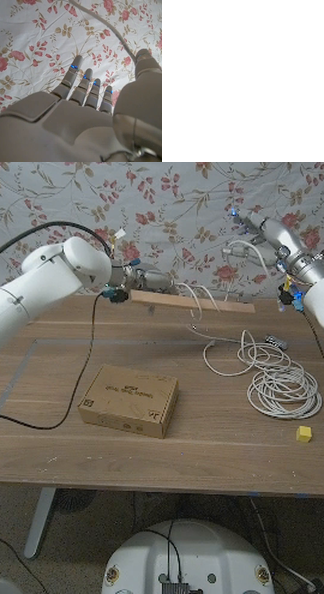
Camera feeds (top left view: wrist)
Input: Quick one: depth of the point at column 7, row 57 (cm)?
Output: 39.3 centimeters
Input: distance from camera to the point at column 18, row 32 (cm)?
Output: 38.7 centimeters
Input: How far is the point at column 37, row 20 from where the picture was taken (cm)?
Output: 39.4 centimeters
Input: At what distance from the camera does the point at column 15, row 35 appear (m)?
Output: 0.388 meters
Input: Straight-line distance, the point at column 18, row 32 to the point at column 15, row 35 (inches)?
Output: 0.6 inches
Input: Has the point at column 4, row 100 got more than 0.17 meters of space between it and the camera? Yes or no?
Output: yes
